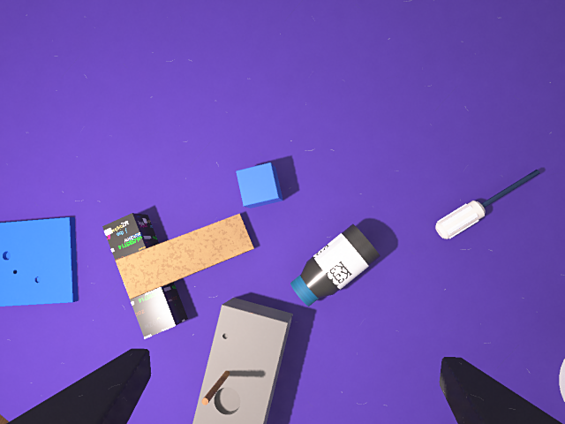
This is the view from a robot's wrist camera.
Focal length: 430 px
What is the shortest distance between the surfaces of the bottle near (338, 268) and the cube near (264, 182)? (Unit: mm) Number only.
66
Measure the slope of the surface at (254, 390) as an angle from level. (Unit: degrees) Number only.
0
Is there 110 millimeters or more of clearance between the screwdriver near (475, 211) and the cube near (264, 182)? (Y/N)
Y
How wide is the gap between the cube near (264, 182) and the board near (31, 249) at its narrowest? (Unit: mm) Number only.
201
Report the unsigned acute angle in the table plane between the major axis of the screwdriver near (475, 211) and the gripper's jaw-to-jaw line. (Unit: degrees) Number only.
33
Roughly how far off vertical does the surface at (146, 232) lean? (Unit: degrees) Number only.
0
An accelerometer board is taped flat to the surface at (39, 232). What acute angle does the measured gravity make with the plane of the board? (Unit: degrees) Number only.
90
